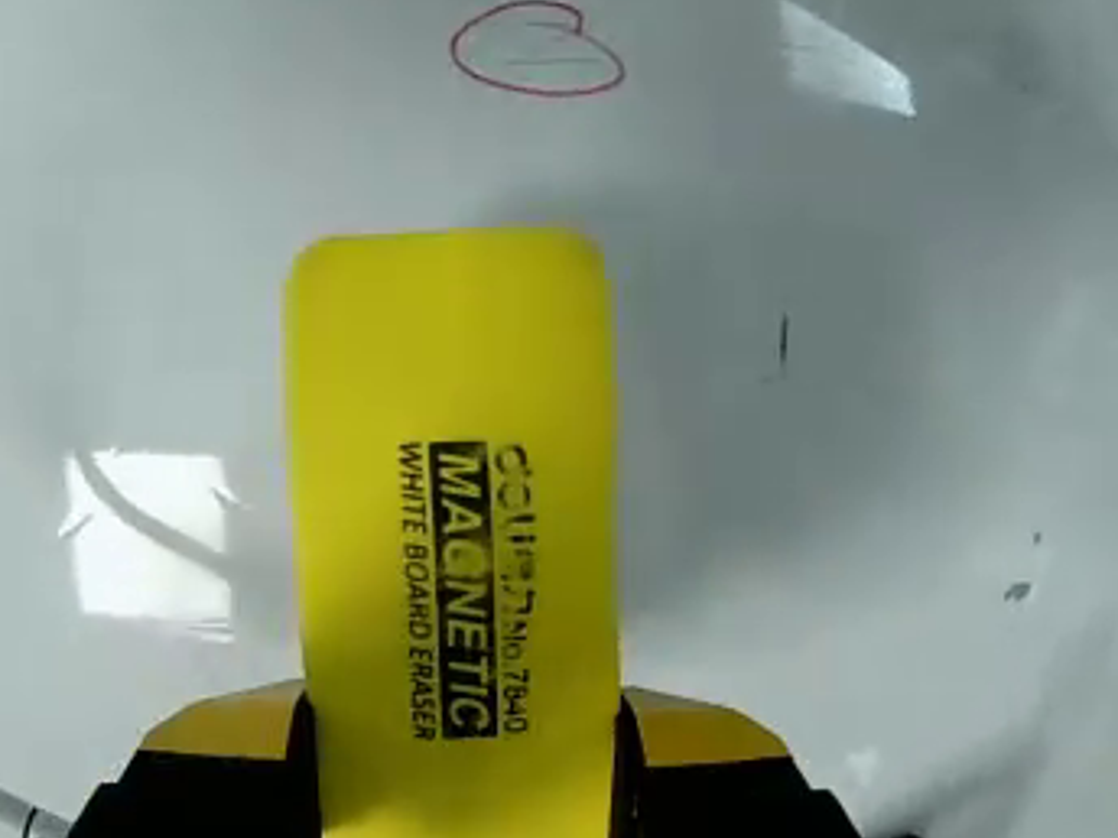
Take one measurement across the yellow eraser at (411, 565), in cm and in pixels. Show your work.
Real span ~ 4.2 cm
Edge pixels: (301, 570), (612, 556)
Span in pixels = sqrt((612 - 301)**2 + (570 - 556)**2) = 311 px
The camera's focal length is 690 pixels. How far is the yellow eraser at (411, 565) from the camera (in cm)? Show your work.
Distance from the camera = focal length * real span / span in pixels = 690 * 4.2 / 311 = 9.3 cm
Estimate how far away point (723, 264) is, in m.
0.176
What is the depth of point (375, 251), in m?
0.093
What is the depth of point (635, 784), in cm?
7.7
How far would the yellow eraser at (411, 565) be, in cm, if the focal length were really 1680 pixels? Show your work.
Distance from the camera = focal length * real span / span in pixels = 1680 * 4.2 / 311 = 22.7 cm
